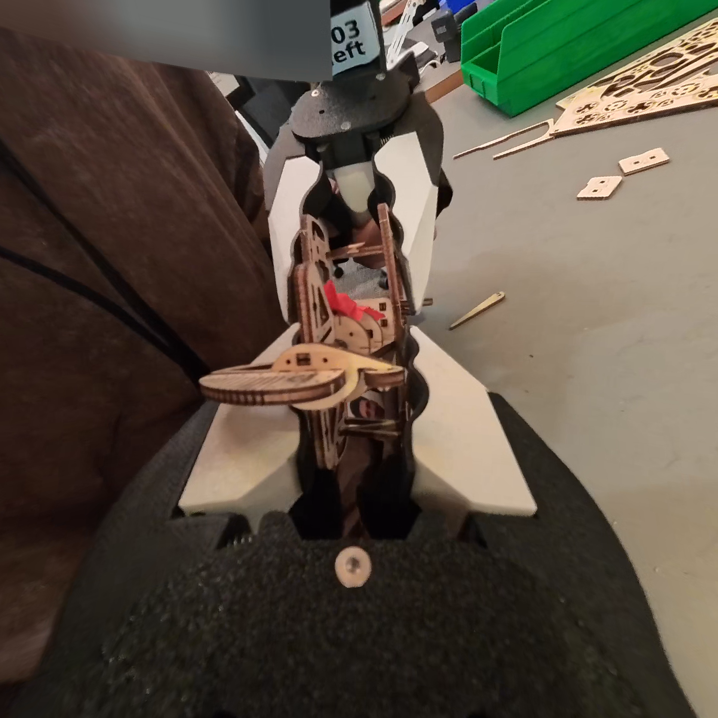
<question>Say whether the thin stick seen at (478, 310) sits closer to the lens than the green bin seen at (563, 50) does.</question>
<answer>yes</answer>
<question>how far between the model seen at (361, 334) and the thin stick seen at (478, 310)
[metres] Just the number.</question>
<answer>0.171</answer>
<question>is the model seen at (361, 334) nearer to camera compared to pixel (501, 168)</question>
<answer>yes</answer>
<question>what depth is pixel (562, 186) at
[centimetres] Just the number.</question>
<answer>30.7</answer>
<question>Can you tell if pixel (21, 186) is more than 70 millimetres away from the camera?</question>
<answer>yes</answer>
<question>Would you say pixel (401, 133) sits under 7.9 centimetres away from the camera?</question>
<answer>no</answer>
